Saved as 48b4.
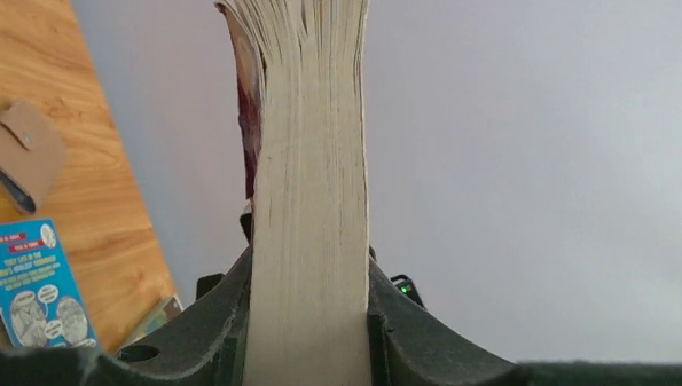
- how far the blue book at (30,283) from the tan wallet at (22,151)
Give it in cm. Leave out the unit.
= 13.7
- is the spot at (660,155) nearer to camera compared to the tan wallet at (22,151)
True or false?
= false
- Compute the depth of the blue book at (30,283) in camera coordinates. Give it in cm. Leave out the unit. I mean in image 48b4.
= 37.6
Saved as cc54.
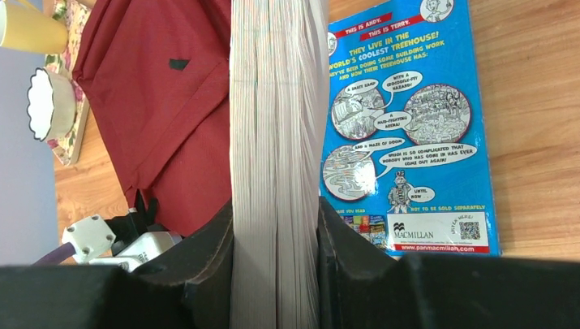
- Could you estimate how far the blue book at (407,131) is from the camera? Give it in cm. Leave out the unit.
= 26.4
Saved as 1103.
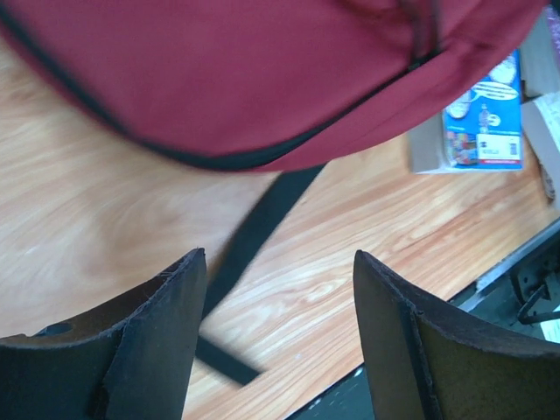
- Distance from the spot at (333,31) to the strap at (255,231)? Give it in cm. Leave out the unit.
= 14.8
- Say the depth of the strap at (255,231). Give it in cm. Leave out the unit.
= 27.3
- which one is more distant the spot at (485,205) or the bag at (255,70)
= spot at (485,205)
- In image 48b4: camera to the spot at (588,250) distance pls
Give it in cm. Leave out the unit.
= 79.0
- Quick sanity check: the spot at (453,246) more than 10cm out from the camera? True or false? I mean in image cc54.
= true
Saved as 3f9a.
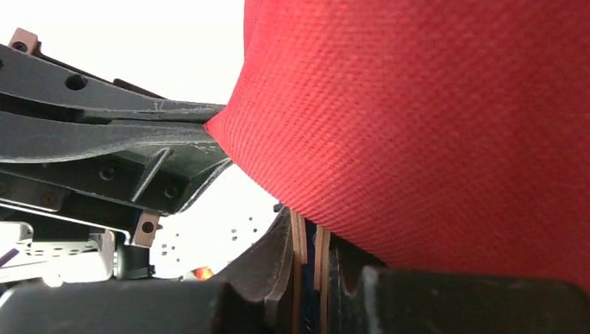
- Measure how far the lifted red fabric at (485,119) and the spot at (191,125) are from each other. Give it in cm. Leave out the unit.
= 10.3
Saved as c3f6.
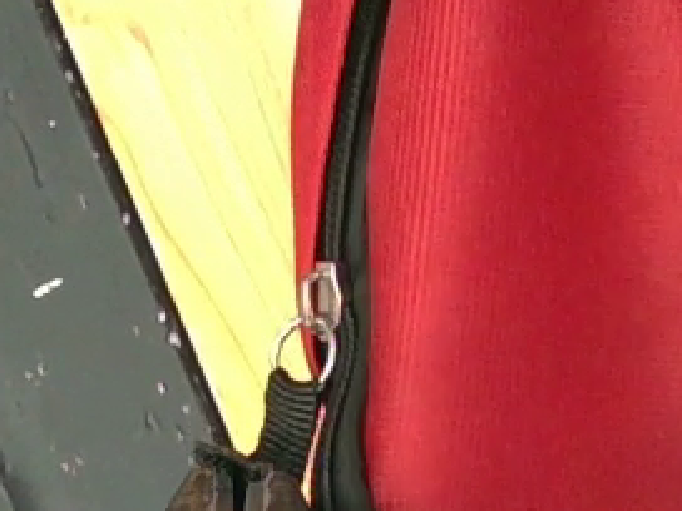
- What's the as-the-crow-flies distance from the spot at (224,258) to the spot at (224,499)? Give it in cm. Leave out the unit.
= 14.1
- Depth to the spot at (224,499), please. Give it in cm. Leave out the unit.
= 12.6
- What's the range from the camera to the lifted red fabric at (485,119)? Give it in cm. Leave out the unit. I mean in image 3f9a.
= 8.4
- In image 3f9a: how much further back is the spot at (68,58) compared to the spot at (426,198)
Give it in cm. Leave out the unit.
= 56.0
